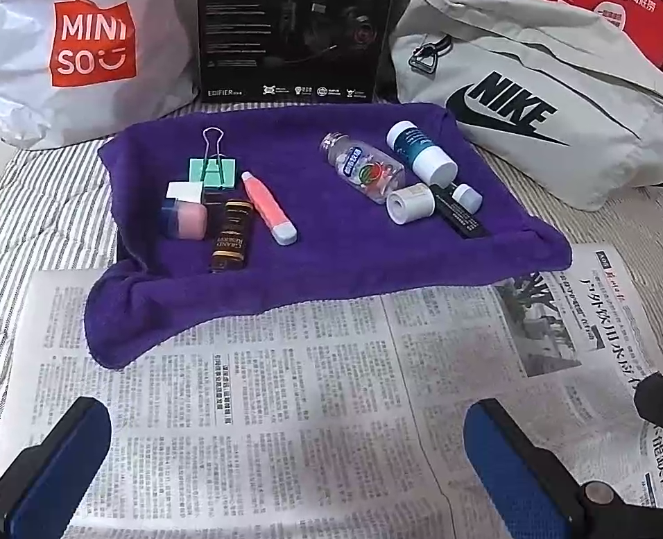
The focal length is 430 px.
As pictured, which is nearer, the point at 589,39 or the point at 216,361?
the point at 216,361

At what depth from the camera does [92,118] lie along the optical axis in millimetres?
371

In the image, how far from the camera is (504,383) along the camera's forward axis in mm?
282

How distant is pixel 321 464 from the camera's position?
0.751 ft

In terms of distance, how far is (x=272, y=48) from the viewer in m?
0.429

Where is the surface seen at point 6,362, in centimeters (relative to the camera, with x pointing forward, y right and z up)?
(23.4, -23.0, -6.6)

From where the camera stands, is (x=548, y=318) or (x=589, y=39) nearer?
(x=548, y=318)

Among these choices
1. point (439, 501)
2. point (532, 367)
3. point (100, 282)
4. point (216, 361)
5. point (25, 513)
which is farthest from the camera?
point (532, 367)

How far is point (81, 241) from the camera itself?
315mm

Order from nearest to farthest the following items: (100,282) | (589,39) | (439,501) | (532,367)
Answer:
(439,501) → (100,282) → (532,367) → (589,39)

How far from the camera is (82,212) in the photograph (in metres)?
0.335

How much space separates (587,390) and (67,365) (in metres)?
0.383

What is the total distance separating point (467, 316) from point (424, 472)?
0.128 metres

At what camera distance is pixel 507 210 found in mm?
361

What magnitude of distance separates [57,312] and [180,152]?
19.3 centimetres

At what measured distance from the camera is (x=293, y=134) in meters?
0.419

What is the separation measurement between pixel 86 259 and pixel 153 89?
0.669 ft

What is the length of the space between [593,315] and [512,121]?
22.2 cm

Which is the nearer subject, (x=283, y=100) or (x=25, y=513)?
(x=25, y=513)

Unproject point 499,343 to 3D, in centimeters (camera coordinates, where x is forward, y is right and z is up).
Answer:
(30.4, 12.9, -5.5)

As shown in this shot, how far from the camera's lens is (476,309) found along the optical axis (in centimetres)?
32.1

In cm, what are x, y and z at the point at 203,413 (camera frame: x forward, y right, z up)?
(24.1, -7.7, -8.8)

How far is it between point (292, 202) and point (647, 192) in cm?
54.0
